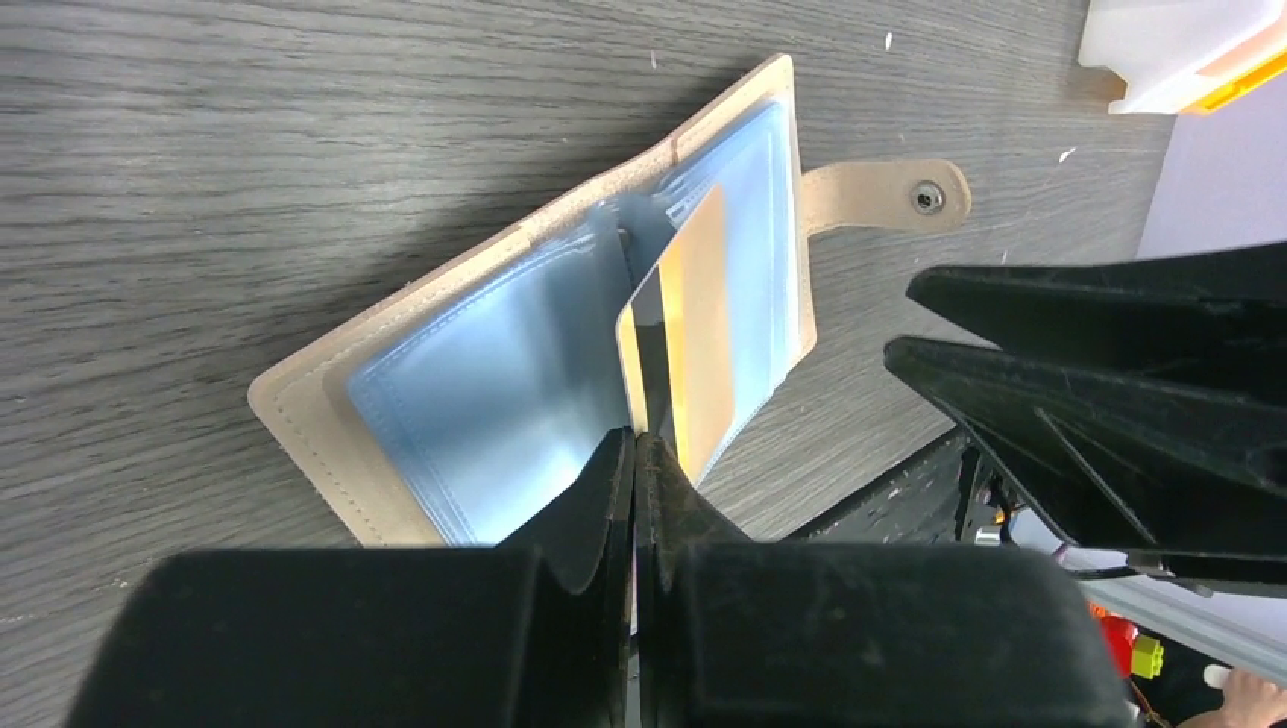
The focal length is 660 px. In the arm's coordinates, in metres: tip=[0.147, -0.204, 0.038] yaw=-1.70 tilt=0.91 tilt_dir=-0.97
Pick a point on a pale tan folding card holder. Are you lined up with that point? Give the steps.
Pale tan folding card holder: at (900, 196)
Spot straight below the gripper: (555, 412)
Offset right in the image: about 0.102 m
Offset up in the image: about 0.053 m
Image right, in the arm's axes = (cos(yaw), sin(yaw)) = (cos(-1.70), sin(-1.70)) = (-0.129, -0.992)
Image up, in the arm's axes = (-sin(yaw), cos(yaw)) = (0.992, -0.129)
Move = offset right * image right + offset up * image up = 0.102 * (-0.129, -0.992) + 0.053 * (0.992, -0.129) = (0.039, -0.108) m
New position = tip + move = (0.147, -0.204) + (0.039, -0.108) = (0.186, -0.312) m
Length of the move = sqrt(0.039^2 + (-0.108)^2) = 0.115 m
Lined up (within 0.02 m)? 0.115 >= 0.02, so no
